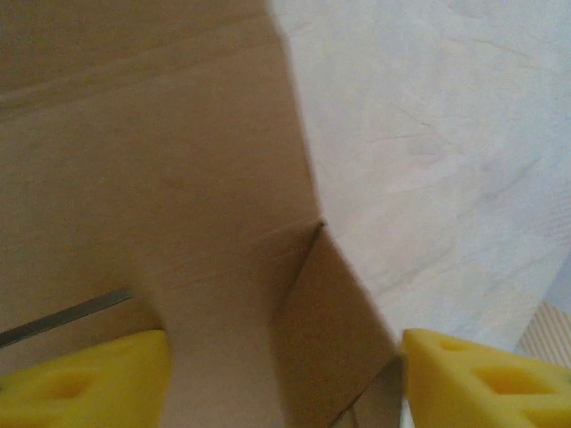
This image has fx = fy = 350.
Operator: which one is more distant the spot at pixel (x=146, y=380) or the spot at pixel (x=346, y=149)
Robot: The spot at pixel (x=346, y=149) is further.
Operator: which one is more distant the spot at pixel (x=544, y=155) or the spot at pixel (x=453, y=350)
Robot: The spot at pixel (x=544, y=155) is further.
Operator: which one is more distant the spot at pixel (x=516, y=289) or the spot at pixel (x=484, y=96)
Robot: The spot at pixel (x=516, y=289) is further.
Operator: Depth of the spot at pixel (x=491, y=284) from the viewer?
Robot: Somewhere near 12.3 inches.
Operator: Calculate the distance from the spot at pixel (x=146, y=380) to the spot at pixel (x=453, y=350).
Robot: ~2.7 inches
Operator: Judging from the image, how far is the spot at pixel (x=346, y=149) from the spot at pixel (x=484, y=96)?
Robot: Close to 3.8 inches.
